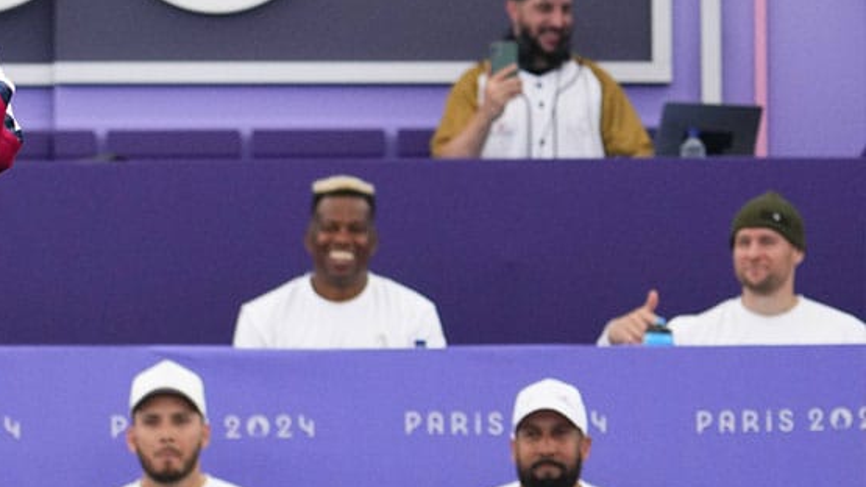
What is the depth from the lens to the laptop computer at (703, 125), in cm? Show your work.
Edges: (655, 130), (760, 129)
Real size across the line of sight ≈ 36.1 cm
Size in pixels = √((760 - 655)² + (130 - 129)²) = 105 px
Focal length ≈ 5280 px
Distance = focal length × real size / size in pixels = 5280 × 36.1 / 105 = 1815.3 cm
